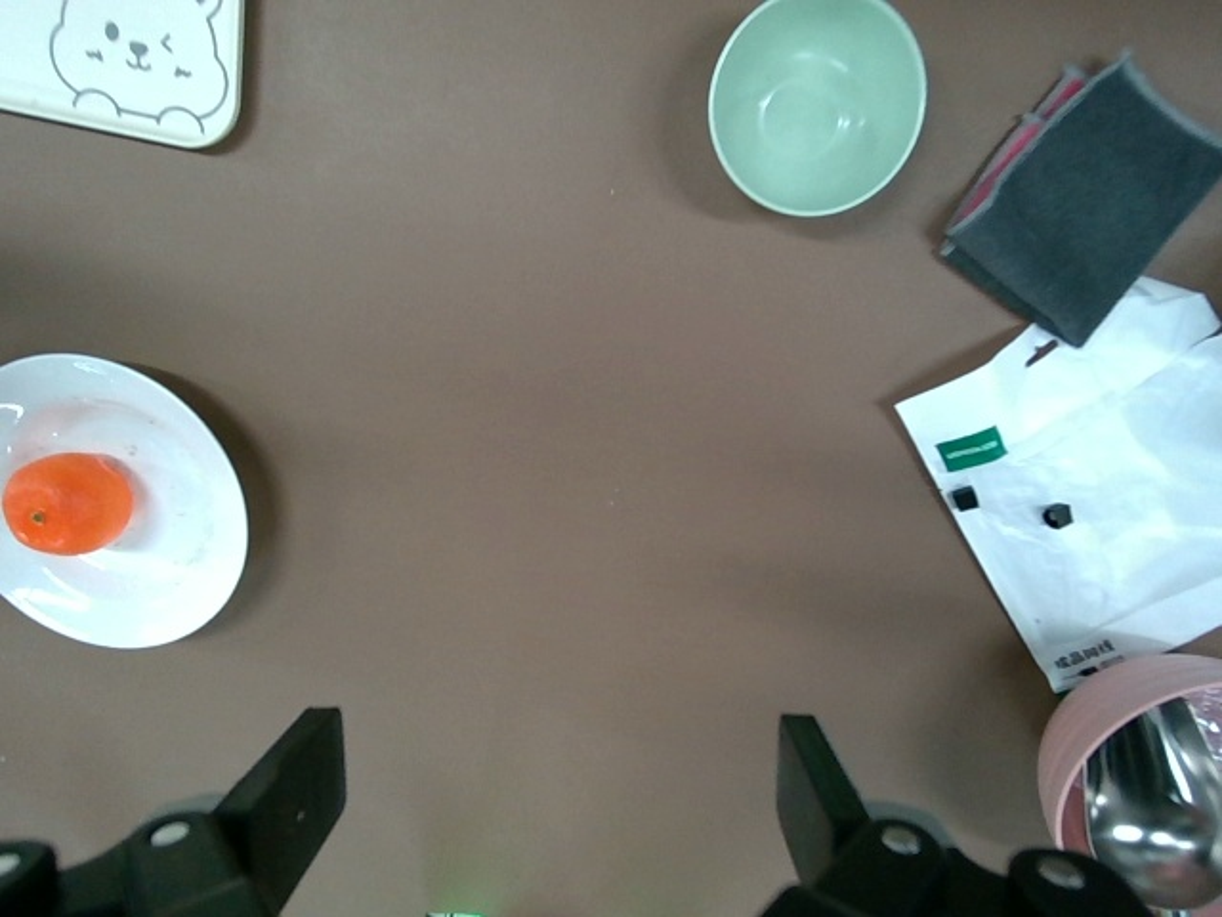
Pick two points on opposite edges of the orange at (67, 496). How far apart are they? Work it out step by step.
True size ≈ 7.1 cm
Endpoints: (67, 453), (67, 554)
Apparent size = 554 - 453 = 101 px
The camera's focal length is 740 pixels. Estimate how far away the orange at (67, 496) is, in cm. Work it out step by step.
Distance = focal length × true size / apparent size = 740 × 7.1 / 101 = 52.0 cm
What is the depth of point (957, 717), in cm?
56.6
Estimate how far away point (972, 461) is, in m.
0.502
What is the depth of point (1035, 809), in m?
0.583
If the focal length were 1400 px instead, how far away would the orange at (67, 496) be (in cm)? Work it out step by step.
Distance = focal length × true size / apparent size = 1400 × 7.1 / 101 = 98.4 cm
